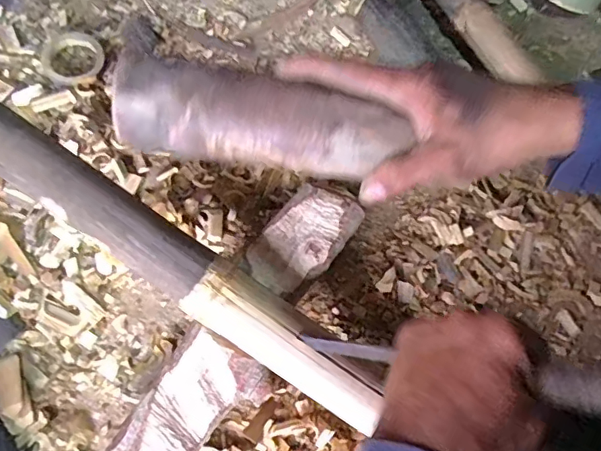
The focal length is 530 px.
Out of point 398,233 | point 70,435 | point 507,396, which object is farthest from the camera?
point 398,233

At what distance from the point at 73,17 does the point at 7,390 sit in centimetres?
47.5

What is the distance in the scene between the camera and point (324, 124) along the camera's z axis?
354mm

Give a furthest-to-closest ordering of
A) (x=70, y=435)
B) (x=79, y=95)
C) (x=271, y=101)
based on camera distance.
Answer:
(x=79, y=95), (x=70, y=435), (x=271, y=101)

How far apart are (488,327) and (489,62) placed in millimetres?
416

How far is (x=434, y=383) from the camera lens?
31.7 cm

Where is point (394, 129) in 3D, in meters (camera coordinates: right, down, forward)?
(0.064, -0.065, 0.357)

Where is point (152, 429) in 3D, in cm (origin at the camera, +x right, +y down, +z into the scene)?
(-12.8, 17.7, 45.6)

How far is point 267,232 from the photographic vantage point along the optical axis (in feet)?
1.740

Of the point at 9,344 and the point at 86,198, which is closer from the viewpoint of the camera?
the point at 86,198

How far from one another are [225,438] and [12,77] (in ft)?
1.664

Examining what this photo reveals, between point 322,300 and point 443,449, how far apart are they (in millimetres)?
272

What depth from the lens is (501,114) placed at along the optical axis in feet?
1.065

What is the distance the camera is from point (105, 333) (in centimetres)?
54.8

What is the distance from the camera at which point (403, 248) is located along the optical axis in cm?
57.0

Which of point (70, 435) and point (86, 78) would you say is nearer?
point (70, 435)

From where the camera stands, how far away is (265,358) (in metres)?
0.468

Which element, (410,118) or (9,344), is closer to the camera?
(410,118)

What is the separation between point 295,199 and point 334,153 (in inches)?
7.23

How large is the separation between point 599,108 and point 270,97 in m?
0.203

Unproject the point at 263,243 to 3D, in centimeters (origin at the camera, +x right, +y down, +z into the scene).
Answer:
(-3.7, 1.8, 52.7)

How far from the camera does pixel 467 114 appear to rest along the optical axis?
32.5 centimetres

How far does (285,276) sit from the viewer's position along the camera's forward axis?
512mm
